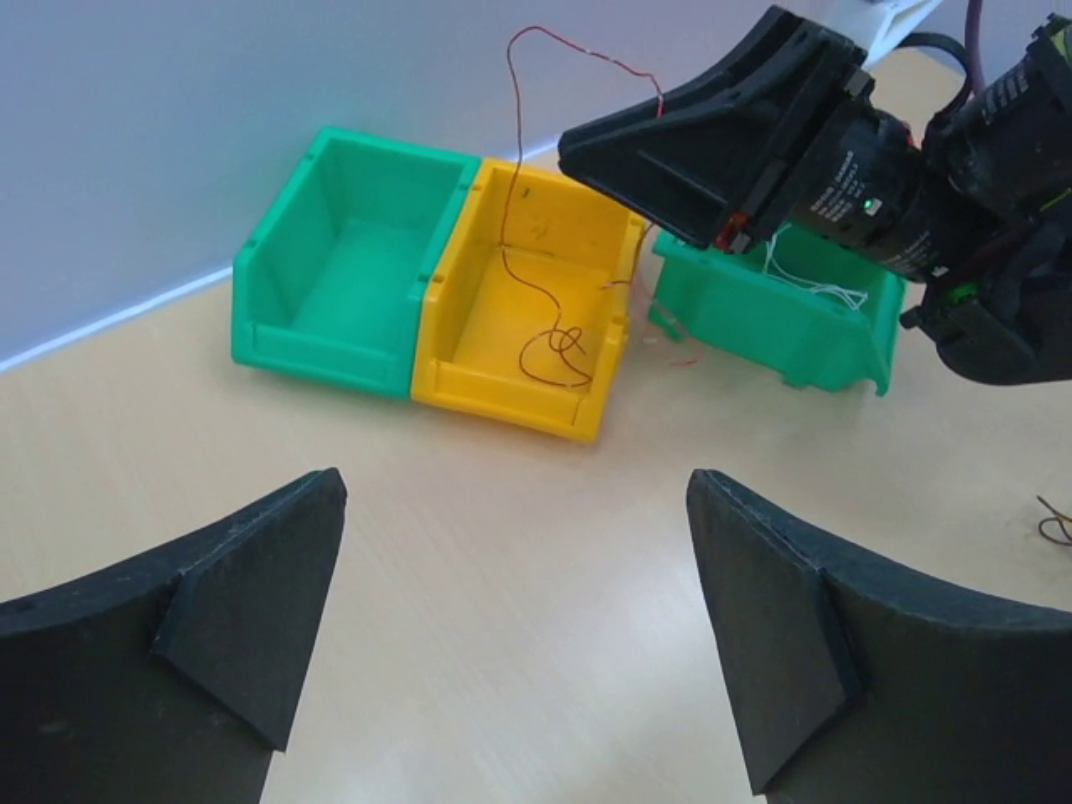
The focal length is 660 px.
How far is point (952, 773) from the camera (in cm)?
6.1
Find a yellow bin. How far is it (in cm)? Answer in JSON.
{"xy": [572, 238], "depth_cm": 49.8}
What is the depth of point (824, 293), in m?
0.52
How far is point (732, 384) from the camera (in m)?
0.47
